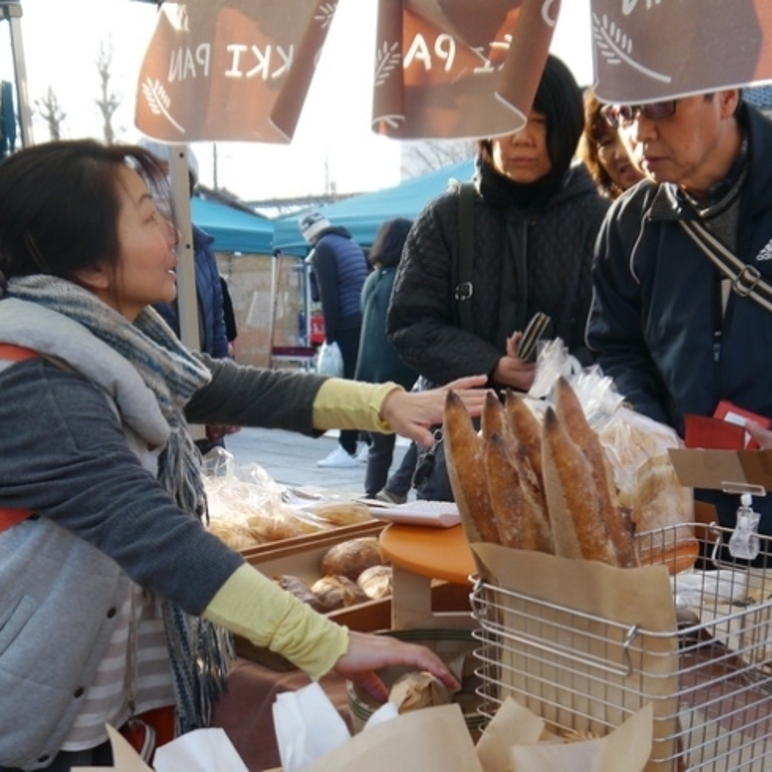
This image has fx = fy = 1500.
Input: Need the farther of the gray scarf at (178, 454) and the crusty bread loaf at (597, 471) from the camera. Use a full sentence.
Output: Comparing the gray scarf at (178, 454) with the crusty bread loaf at (597, 471), the object at greater depth is the gray scarf.
